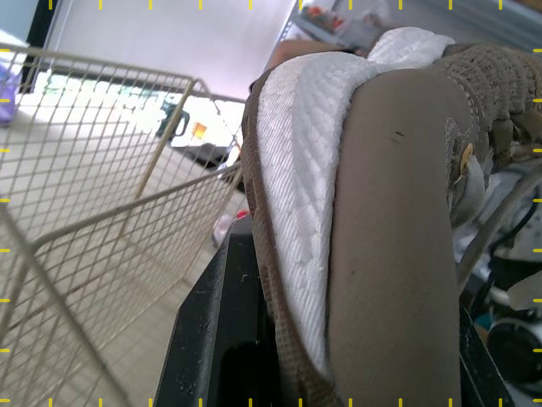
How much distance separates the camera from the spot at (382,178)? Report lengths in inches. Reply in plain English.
2.5 inches or so.
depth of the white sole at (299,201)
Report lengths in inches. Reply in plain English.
Close to 2.5 inches.
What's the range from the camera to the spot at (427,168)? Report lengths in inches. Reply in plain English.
About 2.6 inches from the camera.
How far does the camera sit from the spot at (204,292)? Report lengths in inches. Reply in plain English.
About 2.7 inches.
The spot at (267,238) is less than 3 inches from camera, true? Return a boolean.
True
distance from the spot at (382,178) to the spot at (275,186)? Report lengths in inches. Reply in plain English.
0.7 inches or so.
